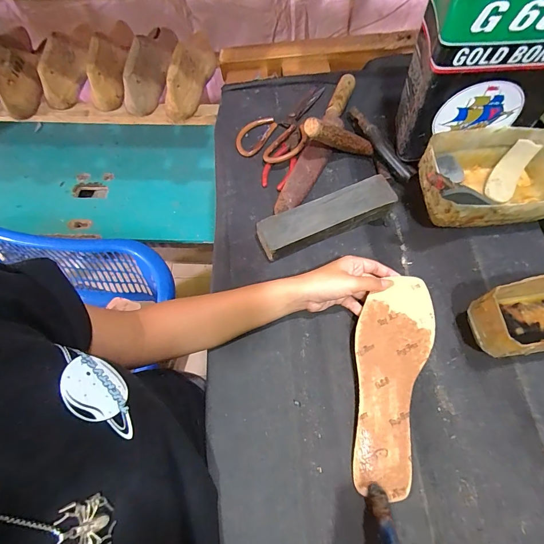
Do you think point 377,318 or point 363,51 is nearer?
point 377,318

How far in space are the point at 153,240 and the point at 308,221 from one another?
0.48 meters

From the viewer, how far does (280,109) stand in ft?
1.91

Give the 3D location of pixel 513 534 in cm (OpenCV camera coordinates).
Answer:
(25.1, 27.2, 34.8)

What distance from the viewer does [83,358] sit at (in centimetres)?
23.3

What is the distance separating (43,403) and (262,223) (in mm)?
316

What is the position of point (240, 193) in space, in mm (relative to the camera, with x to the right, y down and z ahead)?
(-48, -121, 519)

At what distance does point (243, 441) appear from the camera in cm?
37.5

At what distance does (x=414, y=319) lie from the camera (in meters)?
0.40

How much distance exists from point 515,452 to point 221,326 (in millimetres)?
356

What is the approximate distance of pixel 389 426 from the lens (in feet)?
1.18

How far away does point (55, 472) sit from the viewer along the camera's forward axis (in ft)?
0.62

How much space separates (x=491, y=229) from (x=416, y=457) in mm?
317

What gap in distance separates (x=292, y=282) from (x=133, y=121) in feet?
1.59

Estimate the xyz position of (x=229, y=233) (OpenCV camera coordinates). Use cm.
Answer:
(-6.2, -5.7, 49.4)

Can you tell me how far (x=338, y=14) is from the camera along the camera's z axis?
87.3cm

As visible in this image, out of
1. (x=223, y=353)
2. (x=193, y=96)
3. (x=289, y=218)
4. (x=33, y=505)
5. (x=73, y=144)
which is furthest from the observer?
(x=73, y=144)

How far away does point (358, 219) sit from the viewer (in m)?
0.47

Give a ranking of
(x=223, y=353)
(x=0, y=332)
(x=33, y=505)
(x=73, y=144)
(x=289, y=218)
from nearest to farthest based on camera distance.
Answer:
(x=33, y=505), (x=0, y=332), (x=223, y=353), (x=289, y=218), (x=73, y=144)

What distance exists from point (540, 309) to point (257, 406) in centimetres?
36.4

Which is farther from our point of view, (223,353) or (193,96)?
(193,96)

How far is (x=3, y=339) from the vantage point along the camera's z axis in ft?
0.66

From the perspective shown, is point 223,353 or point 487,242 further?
point 487,242
